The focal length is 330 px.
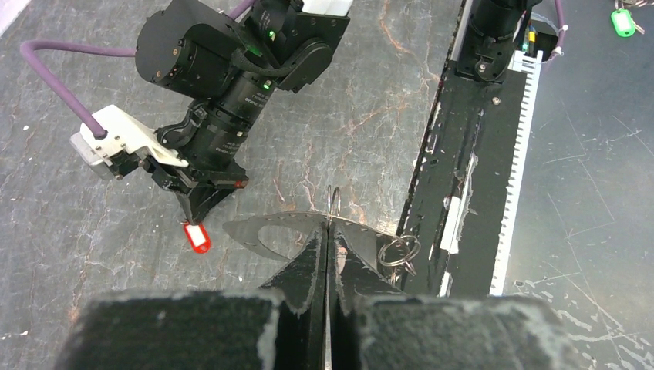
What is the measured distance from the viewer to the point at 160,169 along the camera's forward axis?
0.992 feet

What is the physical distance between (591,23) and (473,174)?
1.079 feet

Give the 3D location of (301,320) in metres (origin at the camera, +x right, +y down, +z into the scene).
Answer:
(-0.004, 0.017, 0.042)

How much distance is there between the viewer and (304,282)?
0.271 feet

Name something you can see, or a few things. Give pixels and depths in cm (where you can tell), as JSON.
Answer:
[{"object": "green tag", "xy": [623, 21], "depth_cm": 49.8}, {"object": "small split ring", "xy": [399, 250]}, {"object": "thin wire keyring", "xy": [334, 203]}]

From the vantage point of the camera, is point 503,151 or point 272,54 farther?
point 503,151

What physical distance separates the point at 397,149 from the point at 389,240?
0.125m

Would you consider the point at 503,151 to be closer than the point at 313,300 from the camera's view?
No

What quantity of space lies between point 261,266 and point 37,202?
1.046 ft

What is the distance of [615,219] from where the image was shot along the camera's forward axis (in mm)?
403

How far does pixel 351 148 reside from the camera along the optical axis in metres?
0.451

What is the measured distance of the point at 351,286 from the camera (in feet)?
0.261

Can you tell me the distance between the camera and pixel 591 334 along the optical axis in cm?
36.1

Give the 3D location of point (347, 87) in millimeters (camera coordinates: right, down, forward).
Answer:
(22, -143, 485)

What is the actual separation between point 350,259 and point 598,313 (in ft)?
1.357

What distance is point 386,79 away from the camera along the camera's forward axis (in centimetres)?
48.7

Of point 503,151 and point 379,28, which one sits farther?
point 379,28

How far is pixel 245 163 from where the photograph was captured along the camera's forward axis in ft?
1.475
